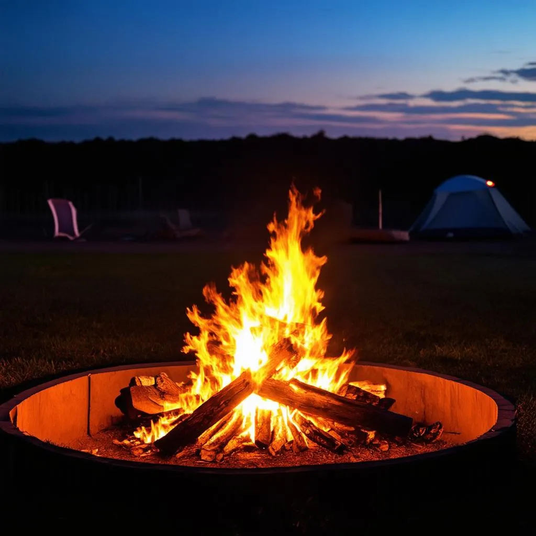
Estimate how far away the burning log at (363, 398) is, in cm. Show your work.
Opposite edges: (340, 388), (394, 402)
Real size ≈ 27.9 cm
Apparent size = √((394 - 340)² + (402 - 388)²) = 56 px
Focal length ≈ 770 px
Distance from the camera = focal length × real size / apparent size = 770 × 27.9 / 56 = 383.6 cm
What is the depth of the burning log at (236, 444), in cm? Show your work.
Opposite edges: (224, 455), (245, 436)
Real size ≈ 12.3 cm
Apparent size = √((245 - 224)² + (455 - 436)²) = 28 px
Distance from the camera = focal length × real size / apparent size = 770 × 12.3 / 28 = 338.2 cm
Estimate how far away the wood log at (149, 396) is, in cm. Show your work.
Opposite edges: (115, 401), (184, 389)
Real size ≈ 35.3 cm
Apparent size = √((184 - 115)² + (401 - 389)²) = 70 px
Distance from the camera = focal length × real size / apparent size = 770 × 35.3 / 70 = 388.3 cm
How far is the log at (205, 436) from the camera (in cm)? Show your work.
Opposite edges: (175, 456), (232, 413)
Real size ≈ 30.8 cm
Apparent size = √((232 - 175)² + (456 - 413)²) = 71 px
Distance from the camera = focal length × real size / apparent size = 770 × 30.8 / 71 = 334.0 cm
